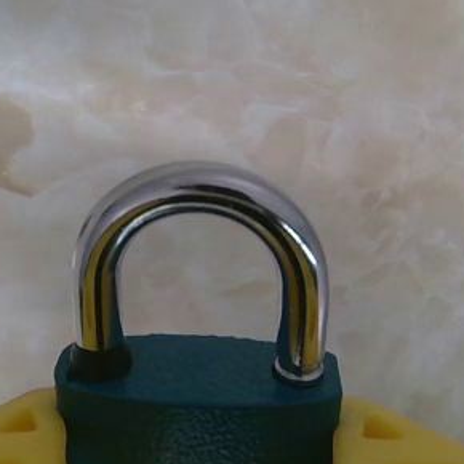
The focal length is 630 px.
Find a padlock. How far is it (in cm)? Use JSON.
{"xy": [199, 436], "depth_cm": 7.7}
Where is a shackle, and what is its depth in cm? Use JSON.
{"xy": [178, 188], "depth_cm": 7.7}
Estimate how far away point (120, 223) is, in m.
0.079
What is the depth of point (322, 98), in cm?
22.2
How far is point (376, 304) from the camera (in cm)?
26.6
